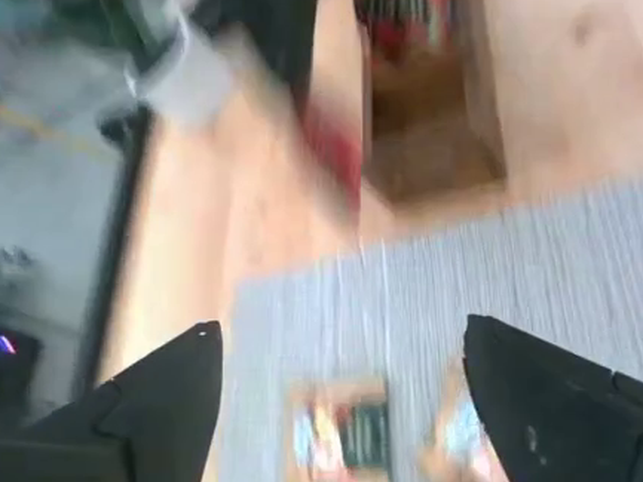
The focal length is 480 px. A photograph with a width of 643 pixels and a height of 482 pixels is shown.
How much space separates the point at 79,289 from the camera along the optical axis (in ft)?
7.290

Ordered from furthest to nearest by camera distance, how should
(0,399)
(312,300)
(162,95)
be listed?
(0,399) → (162,95) → (312,300)

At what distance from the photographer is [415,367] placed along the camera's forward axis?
29.0cm

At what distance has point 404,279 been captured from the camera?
12.46 inches

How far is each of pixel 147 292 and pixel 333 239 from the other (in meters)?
0.219

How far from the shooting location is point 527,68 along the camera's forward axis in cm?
32.7

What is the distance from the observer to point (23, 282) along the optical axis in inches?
102.71

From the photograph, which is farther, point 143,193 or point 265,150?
point 143,193

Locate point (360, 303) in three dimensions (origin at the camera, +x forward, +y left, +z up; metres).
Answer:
(0.329, -0.026, -0.042)

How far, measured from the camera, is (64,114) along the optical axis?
10.608ft

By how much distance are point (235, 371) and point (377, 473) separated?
14.0cm

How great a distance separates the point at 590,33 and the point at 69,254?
2586mm

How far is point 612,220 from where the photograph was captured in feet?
0.857

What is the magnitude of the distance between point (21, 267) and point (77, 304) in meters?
0.807

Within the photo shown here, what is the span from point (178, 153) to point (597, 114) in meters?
0.409

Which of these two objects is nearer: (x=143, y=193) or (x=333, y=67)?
(x=333, y=67)

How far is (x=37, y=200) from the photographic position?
114.91 inches

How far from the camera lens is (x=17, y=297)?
8.478 feet

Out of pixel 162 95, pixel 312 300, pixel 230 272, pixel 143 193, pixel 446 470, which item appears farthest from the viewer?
pixel 143 193

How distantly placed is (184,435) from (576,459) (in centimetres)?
6.0

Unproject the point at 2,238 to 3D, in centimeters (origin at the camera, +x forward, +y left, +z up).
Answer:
(302.8, 210.2, 2.0)

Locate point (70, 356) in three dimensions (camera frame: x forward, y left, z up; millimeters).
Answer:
(2040, 1105, -510)

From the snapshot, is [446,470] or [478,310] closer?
[446,470]
